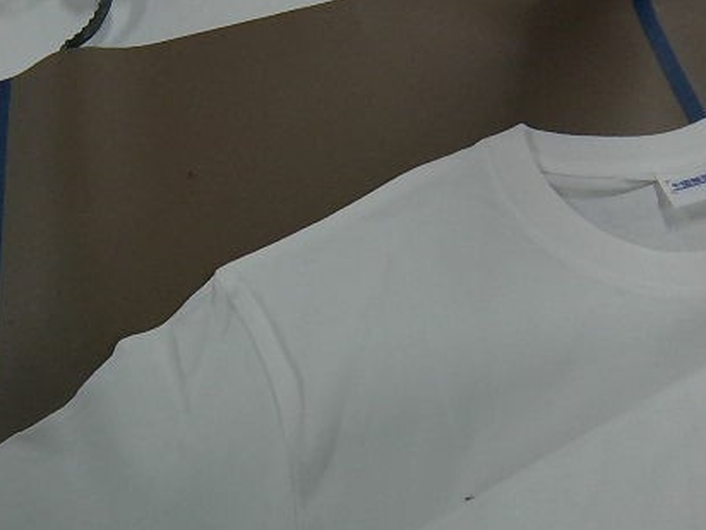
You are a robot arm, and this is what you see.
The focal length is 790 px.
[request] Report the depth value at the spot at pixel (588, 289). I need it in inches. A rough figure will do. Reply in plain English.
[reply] Roughly 16 in.
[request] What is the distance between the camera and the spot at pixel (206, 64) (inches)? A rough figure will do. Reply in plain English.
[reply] It's roughly 20 in from the lens.
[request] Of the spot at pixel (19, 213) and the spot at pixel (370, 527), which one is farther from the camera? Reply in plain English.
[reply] It would be the spot at pixel (19, 213).
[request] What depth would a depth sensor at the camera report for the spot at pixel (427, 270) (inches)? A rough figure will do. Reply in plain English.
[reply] Close to 16 in.
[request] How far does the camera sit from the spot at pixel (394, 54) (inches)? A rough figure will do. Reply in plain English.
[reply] It's 19 in away.
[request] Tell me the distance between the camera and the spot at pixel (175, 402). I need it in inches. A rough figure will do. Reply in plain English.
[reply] That's 15 in.
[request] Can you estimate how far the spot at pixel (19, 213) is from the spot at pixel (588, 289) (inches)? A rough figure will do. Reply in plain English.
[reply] Best guess: 13 in.
